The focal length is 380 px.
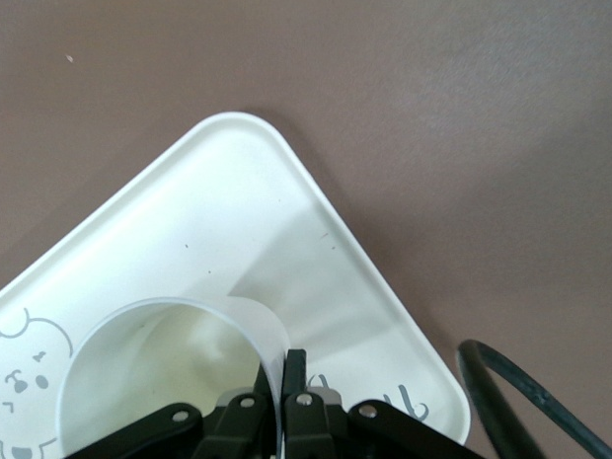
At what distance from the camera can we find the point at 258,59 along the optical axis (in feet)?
0.658

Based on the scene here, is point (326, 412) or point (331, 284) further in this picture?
point (331, 284)

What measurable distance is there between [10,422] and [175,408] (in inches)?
9.00

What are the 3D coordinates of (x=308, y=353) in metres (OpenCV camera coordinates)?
(0.001, 0.070, 0.213)

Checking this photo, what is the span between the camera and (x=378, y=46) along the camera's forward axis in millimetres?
190

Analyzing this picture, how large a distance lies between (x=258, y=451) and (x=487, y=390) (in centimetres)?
8.6

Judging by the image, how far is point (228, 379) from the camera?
199 mm

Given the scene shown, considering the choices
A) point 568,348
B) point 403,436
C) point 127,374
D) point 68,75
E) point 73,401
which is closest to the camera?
point 403,436

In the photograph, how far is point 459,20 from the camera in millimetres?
183

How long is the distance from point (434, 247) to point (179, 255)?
14.1 centimetres

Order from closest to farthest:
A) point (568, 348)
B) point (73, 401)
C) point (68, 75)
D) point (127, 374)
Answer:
point (73, 401), point (127, 374), point (568, 348), point (68, 75)

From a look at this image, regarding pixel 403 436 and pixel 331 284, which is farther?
pixel 331 284

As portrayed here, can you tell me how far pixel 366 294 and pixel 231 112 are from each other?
12.2cm

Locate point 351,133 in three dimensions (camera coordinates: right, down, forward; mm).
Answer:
(24, -49, 197)

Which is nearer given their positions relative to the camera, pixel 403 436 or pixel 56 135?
pixel 403 436

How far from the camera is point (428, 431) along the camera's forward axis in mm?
100

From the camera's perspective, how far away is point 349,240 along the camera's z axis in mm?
198

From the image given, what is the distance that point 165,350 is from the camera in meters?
0.177

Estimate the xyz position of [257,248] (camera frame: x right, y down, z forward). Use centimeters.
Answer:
(-2.7, 1.0, 21.1)

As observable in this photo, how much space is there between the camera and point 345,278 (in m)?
0.205

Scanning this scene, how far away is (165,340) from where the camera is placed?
0.178m

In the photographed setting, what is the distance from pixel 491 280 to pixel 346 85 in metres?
0.125

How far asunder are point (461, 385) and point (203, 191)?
0.174m
